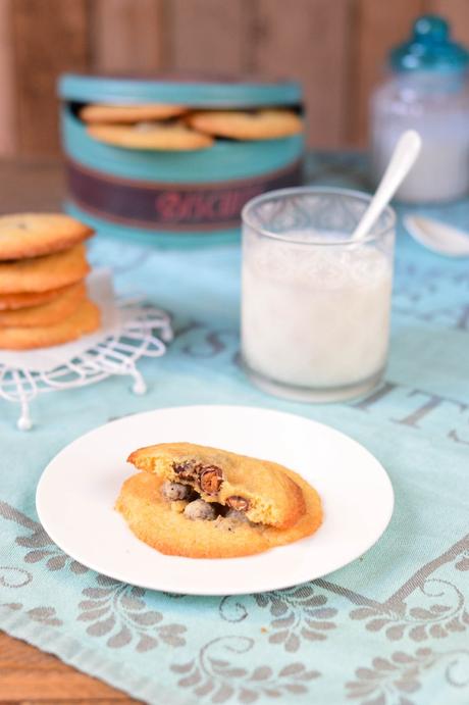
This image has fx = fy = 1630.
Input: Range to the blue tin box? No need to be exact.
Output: Roughly 45 inches from the viewpoint.
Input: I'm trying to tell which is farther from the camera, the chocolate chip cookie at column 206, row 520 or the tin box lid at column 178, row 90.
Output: Probably the tin box lid.
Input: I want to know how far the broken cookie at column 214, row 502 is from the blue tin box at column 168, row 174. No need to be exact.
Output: They're about 17 inches apart.
